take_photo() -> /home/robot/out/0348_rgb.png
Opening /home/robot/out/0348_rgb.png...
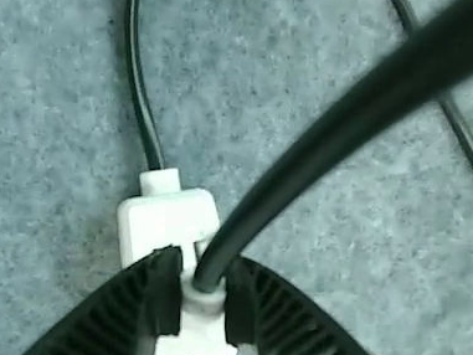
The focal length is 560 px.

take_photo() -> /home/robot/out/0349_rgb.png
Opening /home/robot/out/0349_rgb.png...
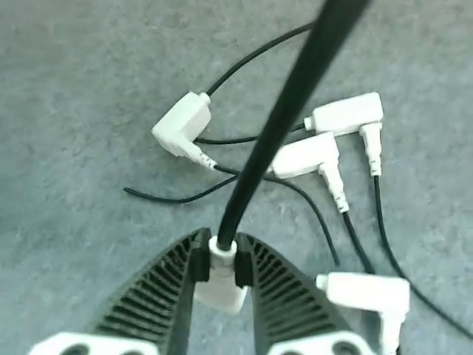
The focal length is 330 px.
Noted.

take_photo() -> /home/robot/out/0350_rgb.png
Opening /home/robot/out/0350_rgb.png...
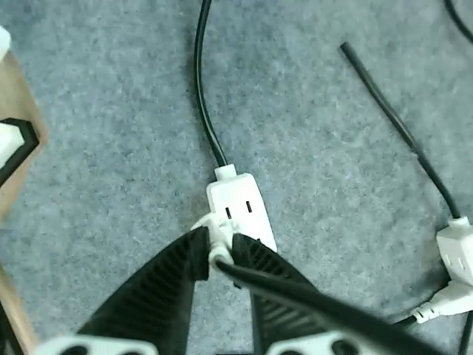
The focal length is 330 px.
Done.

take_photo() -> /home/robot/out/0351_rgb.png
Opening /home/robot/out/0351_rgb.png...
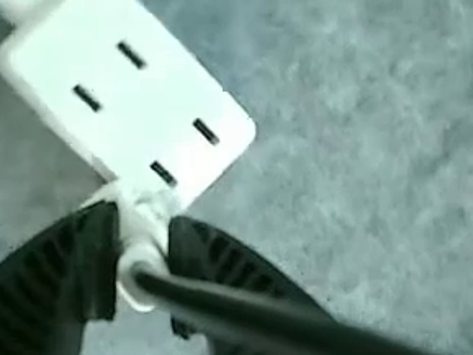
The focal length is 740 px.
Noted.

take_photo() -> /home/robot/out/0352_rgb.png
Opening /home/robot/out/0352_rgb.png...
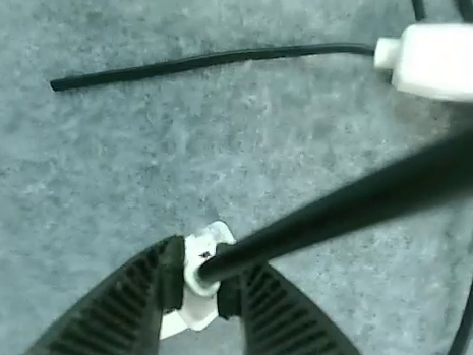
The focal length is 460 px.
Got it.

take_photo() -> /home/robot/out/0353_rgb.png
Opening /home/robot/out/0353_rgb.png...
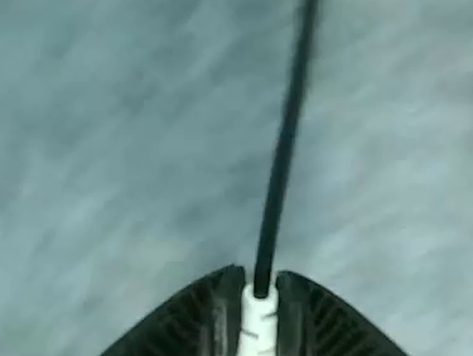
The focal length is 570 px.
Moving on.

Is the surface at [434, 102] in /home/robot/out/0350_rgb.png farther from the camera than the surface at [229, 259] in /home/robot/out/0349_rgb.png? Yes.
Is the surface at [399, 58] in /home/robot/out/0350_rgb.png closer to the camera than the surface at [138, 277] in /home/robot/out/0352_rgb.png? No.
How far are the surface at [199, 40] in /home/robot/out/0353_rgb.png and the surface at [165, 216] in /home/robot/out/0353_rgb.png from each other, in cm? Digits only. 4.0
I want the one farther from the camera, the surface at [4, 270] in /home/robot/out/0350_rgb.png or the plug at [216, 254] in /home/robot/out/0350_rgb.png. surface at [4, 270] in /home/robot/out/0350_rgb.png
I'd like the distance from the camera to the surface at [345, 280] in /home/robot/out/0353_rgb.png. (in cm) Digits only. 13.0
